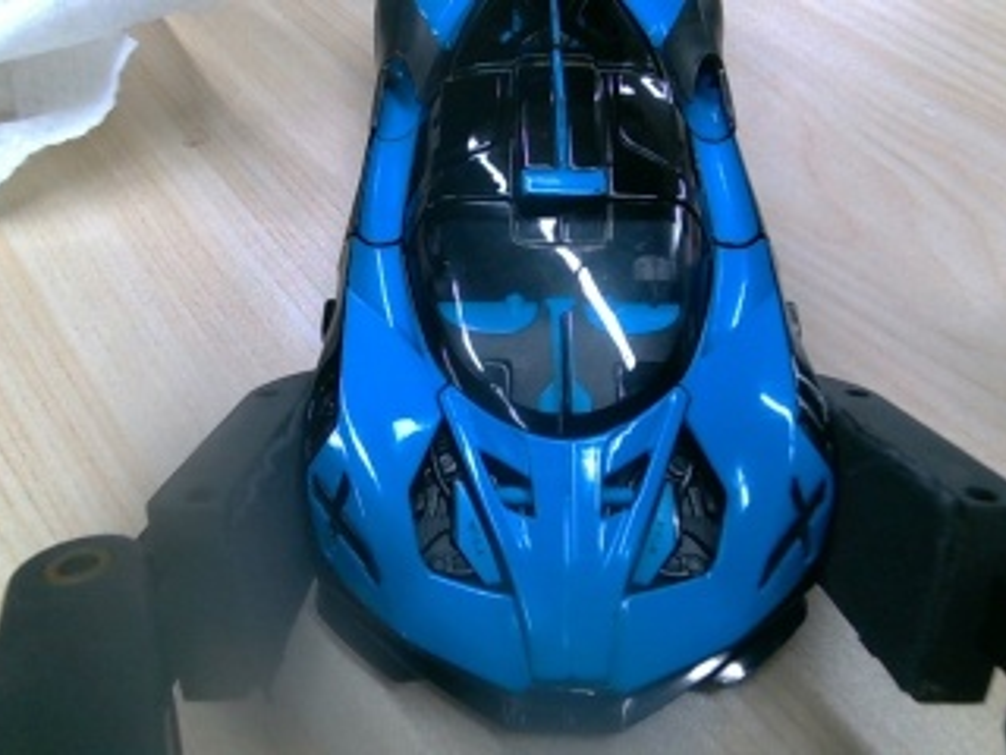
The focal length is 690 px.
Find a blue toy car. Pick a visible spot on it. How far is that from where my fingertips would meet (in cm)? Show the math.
Where the fingertips would meet: pixel (546, 416), depth ≈ 11.2 cm
Blue toy car: pixel (570, 479), depth ≈ 8.4 cm
Ahead = object depth - fingertip depth = 8.4 - 11.2 = -2.8 cm
Right of the fingertips ≈ 0.1 cm
Down from the fingertips ≈ 0.6 cm
Total distance = sqrt(ahead^2 + right^2 + down^2) = sqrt((-2.8)^2 + 0.1^2 + 0.6^2) = 2.9 cm
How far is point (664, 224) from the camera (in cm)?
8.3
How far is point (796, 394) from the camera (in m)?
0.08
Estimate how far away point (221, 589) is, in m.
0.06
